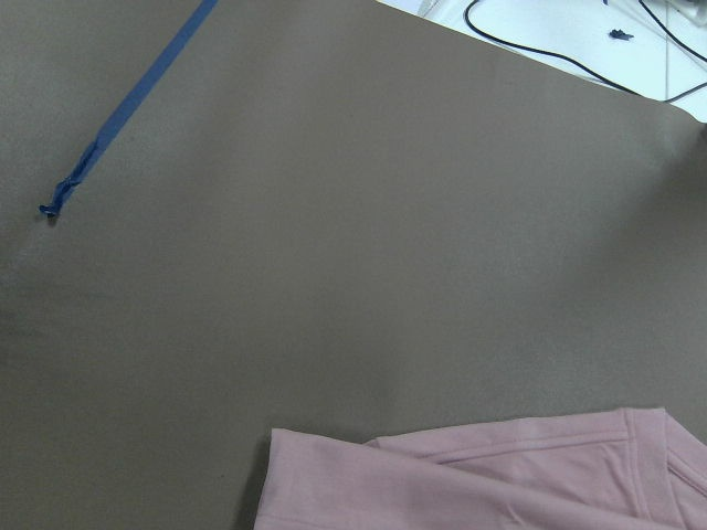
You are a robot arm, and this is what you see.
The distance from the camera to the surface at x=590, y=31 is 0.593 m.
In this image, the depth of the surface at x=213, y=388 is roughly 0.237 m.
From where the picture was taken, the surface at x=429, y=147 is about 0.327 m away.
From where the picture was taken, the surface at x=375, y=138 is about 0.322 m away.
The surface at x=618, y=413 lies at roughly 0.264 m from the camera.
